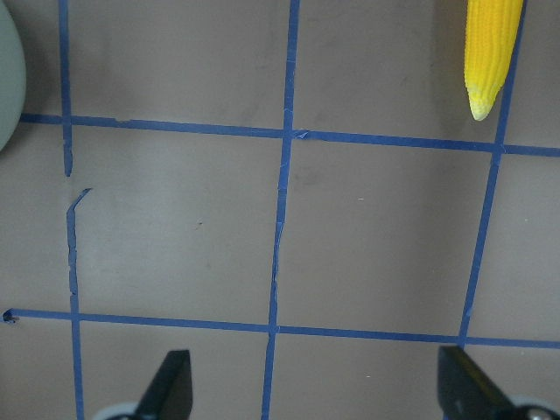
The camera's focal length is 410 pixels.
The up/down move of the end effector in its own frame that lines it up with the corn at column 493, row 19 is 21 centimetres up.
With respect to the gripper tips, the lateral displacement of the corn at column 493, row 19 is 18 centimetres right.
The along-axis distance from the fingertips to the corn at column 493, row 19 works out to 24 centimetres.
